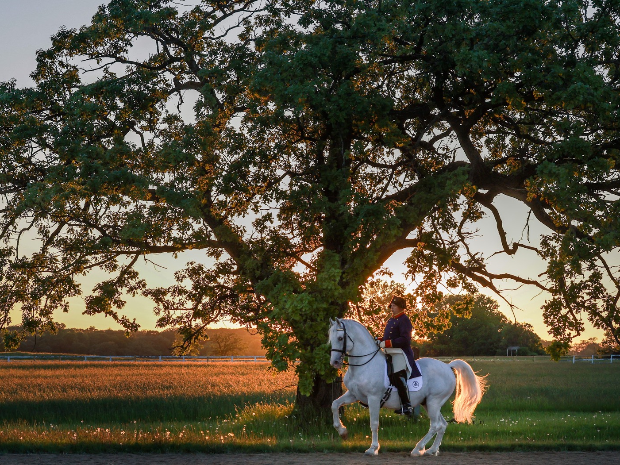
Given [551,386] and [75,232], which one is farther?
[551,386]

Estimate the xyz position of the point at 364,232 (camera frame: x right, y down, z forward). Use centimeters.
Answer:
(128, 0, 1648)

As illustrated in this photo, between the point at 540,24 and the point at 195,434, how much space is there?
39.5ft

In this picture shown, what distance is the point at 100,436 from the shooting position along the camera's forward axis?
14.8 meters

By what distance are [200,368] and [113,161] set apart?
35.1 meters

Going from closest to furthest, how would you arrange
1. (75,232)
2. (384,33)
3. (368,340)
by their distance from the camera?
(368,340), (384,33), (75,232)

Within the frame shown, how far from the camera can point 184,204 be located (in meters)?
16.4

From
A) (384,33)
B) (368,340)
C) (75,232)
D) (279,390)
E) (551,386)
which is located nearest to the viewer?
(368,340)

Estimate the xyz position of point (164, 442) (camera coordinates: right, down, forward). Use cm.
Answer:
(-291, 421, 1432)

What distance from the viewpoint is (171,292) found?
21918mm

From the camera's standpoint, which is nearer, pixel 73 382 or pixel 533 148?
pixel 533 148

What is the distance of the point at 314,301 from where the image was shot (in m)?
15.1

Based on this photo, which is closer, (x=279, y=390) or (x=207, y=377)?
(x=279, y=390)

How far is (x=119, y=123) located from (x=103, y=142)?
0.72m

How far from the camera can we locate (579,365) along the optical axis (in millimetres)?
62208

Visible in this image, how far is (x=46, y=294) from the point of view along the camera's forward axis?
1992 centimetres

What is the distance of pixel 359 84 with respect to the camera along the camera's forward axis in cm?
1856

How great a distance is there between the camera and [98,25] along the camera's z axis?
20260mm

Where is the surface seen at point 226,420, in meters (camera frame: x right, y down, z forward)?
(-2.46, 5.58, 21.13)

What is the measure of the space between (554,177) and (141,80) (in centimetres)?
1185

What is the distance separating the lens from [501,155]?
22.6m

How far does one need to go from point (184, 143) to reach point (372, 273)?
5.65m

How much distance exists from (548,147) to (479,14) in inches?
149
